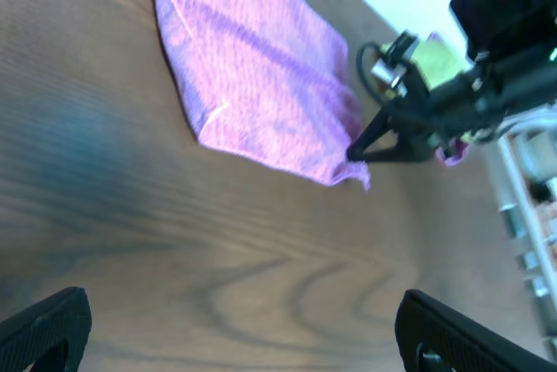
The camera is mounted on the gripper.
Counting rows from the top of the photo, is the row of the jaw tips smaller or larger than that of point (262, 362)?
Smaller.

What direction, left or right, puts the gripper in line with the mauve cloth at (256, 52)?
Right.

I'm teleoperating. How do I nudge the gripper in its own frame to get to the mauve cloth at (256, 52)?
1.8 centimeters right, 4.3 centimeters up, 31.3 centimeters forward.

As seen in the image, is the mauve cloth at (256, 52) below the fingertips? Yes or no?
No.

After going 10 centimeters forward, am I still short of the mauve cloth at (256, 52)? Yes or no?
Yes.

